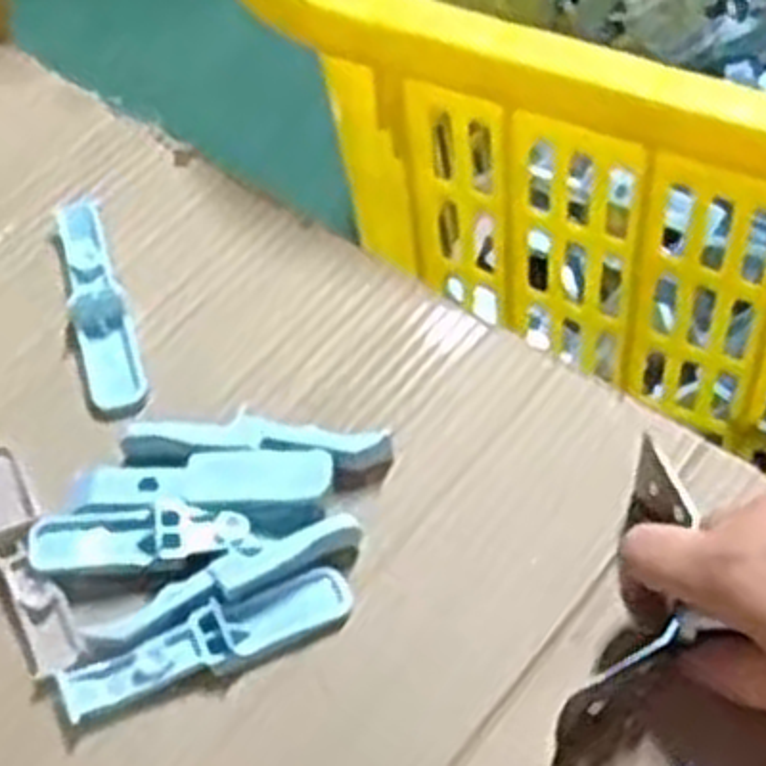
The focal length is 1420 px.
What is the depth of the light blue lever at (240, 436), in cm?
53.0
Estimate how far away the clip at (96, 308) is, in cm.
57.1
